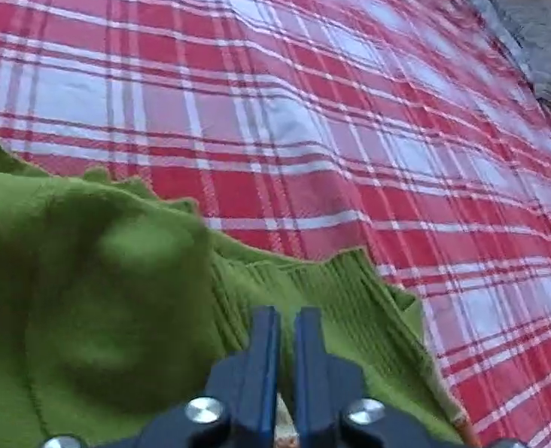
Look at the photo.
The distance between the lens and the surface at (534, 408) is 32.3 centimetres.
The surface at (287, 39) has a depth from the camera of 41.3 centimetres.
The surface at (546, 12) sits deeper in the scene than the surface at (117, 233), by 107.6 centimetres.
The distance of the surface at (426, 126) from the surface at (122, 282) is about 42.3 centimetres.
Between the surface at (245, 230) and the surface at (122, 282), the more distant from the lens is the surface at (245, 230).
